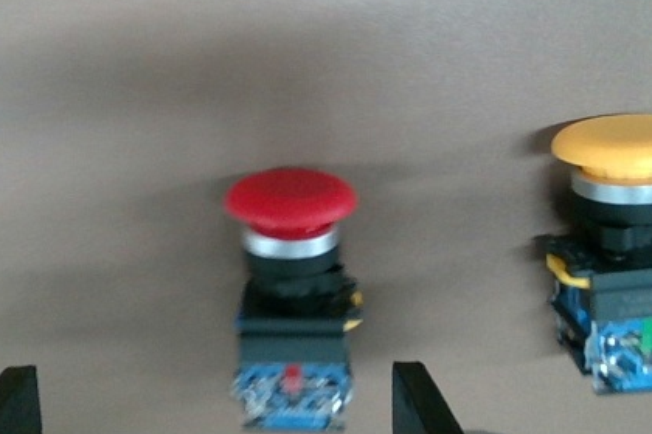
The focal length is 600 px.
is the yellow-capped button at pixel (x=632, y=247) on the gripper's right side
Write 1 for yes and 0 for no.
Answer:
1
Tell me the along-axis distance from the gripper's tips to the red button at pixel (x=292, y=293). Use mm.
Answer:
around 15 millimetres
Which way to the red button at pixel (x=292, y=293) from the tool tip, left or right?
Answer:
right
